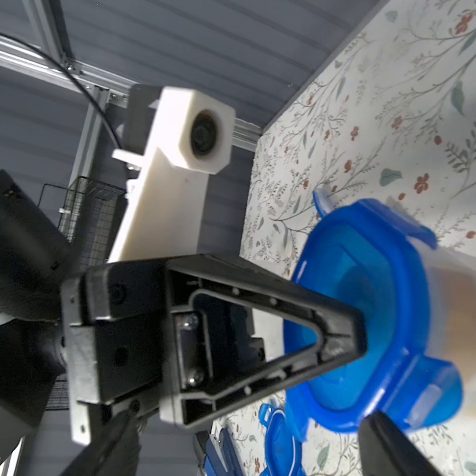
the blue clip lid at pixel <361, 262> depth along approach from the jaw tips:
2.1 inches
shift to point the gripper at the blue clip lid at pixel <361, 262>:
1.7 inches to the right, then 0.8 inches up
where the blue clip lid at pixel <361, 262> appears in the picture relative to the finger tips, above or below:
above
